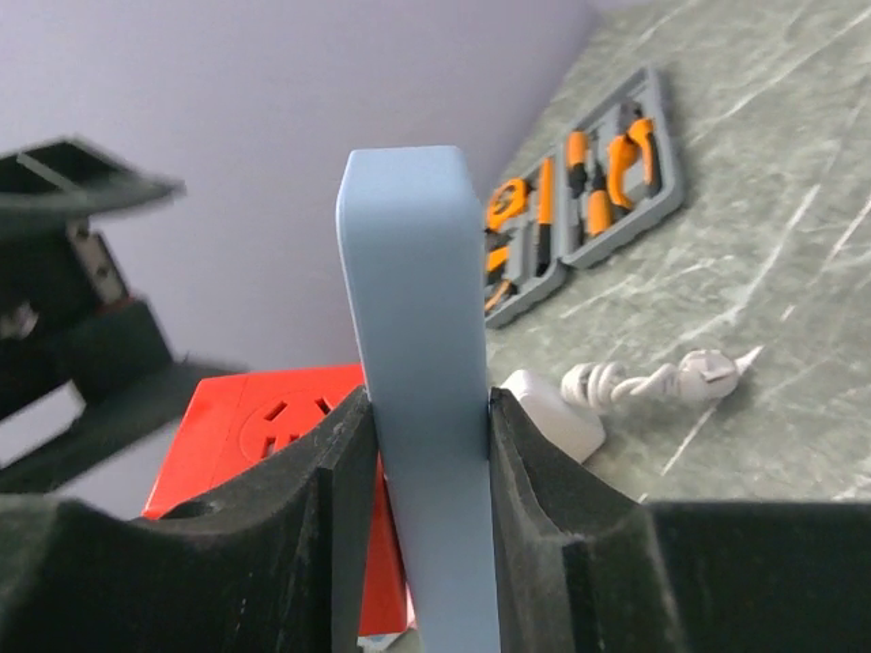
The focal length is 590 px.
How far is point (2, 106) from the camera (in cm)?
64.6
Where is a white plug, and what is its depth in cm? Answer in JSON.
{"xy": [568, 425], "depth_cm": 40.8}
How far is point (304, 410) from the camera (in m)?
0.17
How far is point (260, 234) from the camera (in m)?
0.77
